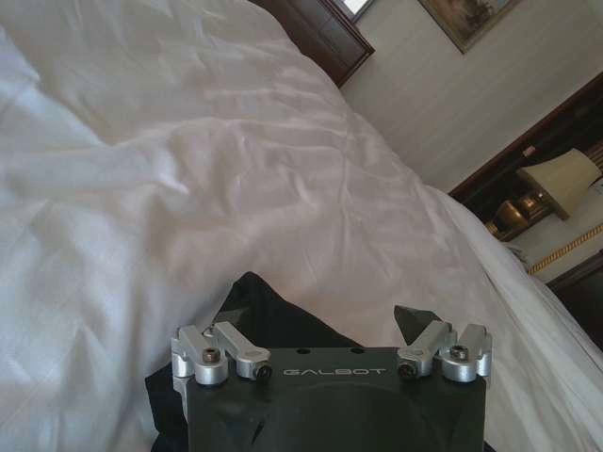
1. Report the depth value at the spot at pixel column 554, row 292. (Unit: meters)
2.081 meters
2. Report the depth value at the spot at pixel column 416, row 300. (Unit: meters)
0.511 meters
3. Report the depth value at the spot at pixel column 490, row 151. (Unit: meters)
3.497 meters
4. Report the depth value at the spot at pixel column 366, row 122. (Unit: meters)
1.460 meters
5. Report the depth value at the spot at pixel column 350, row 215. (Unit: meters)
0.526 meters
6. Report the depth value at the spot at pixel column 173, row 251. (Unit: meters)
0.227 meters
